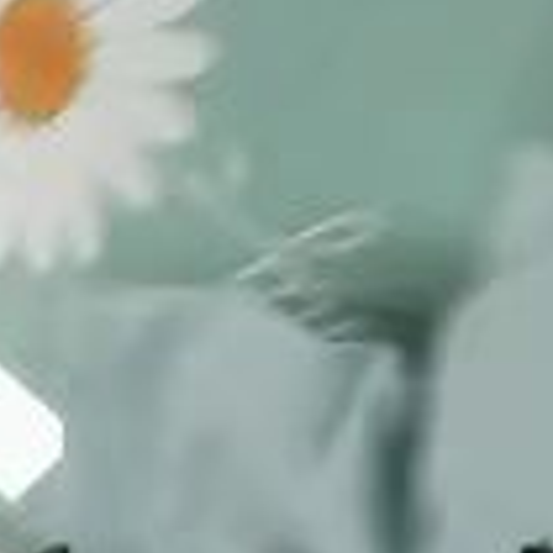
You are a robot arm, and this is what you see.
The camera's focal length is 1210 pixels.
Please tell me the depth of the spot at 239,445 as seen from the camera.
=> The spot at 239,445 sits about 0.344 meters away.
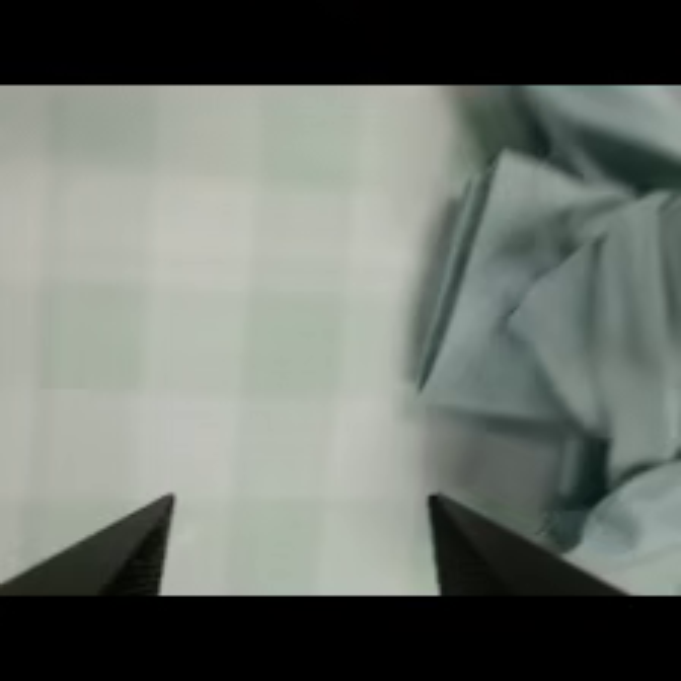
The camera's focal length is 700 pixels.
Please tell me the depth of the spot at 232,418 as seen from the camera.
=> The spot at 232,418 sits about 0.287 meters away.
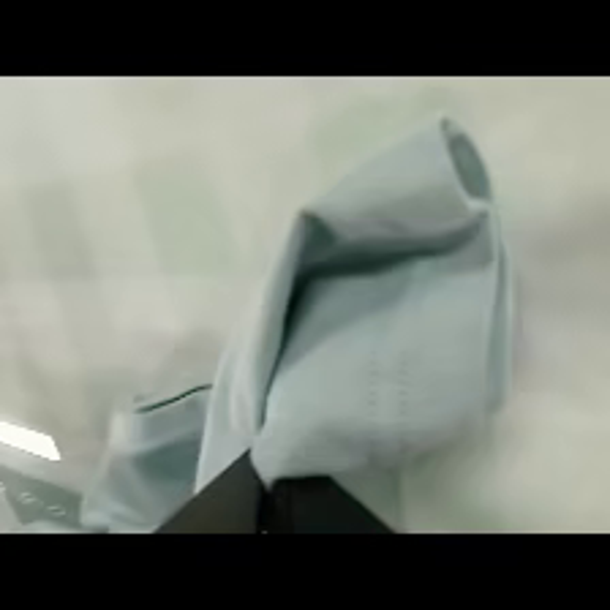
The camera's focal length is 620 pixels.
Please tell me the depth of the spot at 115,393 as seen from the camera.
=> The spot at 115,393 sits about 0.292 meters away.
